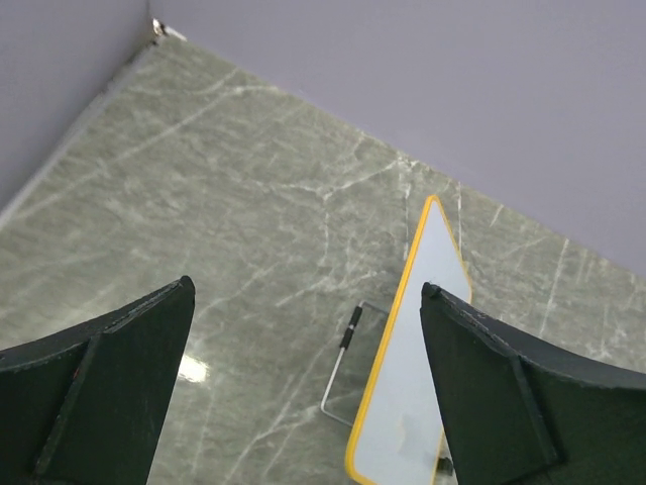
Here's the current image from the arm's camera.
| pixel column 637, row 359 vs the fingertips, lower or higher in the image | lower |
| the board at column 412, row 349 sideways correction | right 9.4 centimetres |
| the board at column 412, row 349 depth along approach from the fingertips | 8.8 centimetres |
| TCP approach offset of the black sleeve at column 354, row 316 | 17.7 centimetres |
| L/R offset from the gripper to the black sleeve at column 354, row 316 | right 4.7 centimetres |
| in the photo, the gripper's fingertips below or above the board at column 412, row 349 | above |
